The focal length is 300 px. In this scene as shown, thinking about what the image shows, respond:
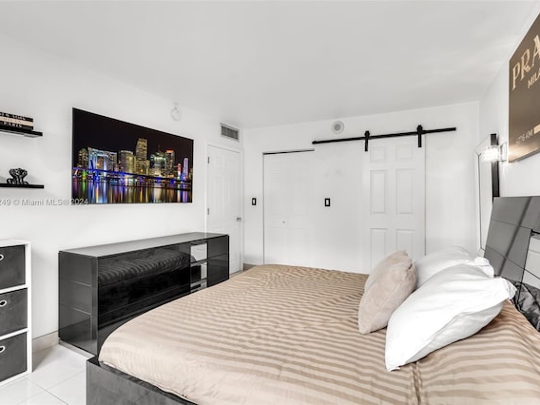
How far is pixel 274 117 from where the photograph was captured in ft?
15.0

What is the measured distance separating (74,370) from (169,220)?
1.87 meters

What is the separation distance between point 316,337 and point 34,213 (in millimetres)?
2501

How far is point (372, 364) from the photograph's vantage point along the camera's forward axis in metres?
1.15

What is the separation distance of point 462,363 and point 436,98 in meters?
3.58

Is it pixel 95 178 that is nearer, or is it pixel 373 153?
pixel 95 178

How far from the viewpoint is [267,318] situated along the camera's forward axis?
160cm

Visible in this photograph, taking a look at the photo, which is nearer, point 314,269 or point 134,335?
point 134,335

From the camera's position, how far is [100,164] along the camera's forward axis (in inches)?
118

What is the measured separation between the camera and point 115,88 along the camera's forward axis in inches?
125

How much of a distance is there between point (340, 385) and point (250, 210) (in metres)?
4.31

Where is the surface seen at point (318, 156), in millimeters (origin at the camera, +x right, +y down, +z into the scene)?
(768, -723, 4736)

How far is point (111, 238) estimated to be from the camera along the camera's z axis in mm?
3123

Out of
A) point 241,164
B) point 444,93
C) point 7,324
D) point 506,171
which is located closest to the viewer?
point 7,324

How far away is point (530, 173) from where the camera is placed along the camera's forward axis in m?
2.05

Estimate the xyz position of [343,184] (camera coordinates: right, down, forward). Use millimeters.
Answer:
(1115, -267, 4570)

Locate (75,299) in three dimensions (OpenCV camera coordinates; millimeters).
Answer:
(-1617, 811, 2523)

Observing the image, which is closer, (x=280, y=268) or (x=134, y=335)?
(x=134, y=335)

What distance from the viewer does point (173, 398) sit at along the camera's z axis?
4.08 ft

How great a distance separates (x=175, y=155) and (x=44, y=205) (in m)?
1.59

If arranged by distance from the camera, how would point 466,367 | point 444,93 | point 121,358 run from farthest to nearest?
1. point 444,93
2. point 121,358
3. point 466,367

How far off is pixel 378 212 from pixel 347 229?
1.70ft

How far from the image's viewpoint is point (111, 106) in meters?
3.14
